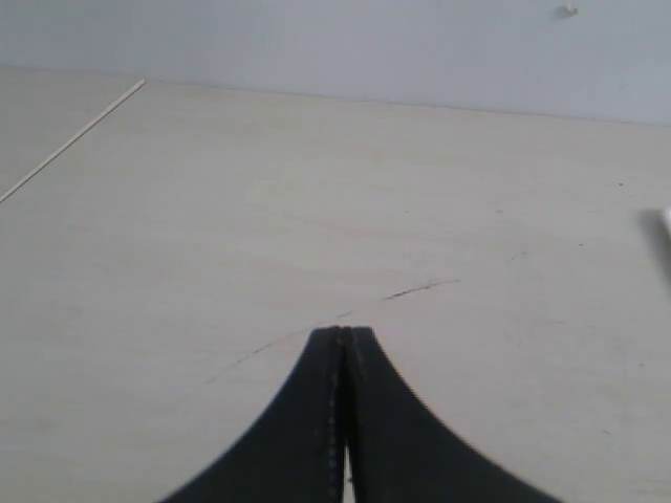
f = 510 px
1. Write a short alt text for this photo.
Gripper over a pale, scuffed surface
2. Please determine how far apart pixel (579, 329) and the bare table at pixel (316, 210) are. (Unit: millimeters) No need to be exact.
234 mm
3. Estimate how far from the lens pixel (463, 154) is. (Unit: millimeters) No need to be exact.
567 mm
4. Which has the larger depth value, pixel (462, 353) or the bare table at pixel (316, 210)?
The bare table at pixel (316, 210)
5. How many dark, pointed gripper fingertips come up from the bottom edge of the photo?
Two, side by side
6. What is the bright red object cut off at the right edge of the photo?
The object cut off at the right edge is white, not red, and too little of it shows to say what it is.
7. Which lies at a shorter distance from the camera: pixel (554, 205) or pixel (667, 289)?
Pixel (667, 289)
